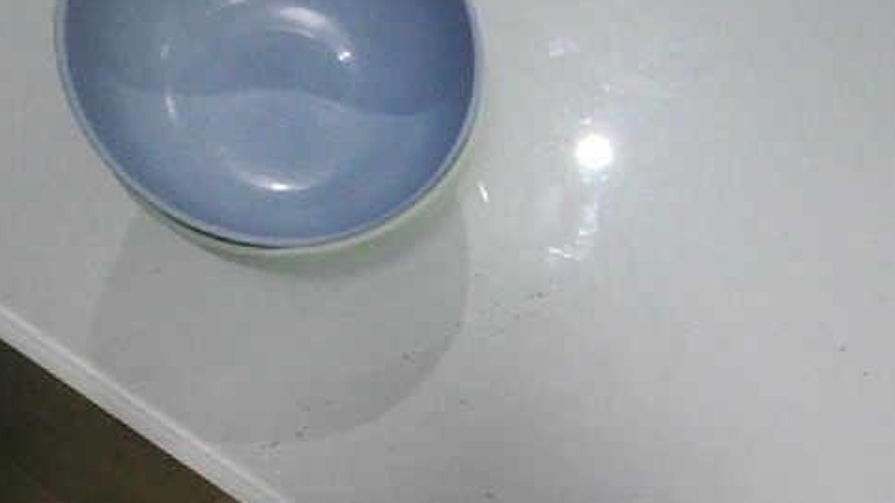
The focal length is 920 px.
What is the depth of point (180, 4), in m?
0.338
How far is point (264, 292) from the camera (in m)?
0.359
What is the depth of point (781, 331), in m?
0.359
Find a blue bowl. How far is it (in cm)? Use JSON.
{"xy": [279, 86], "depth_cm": 35.9}
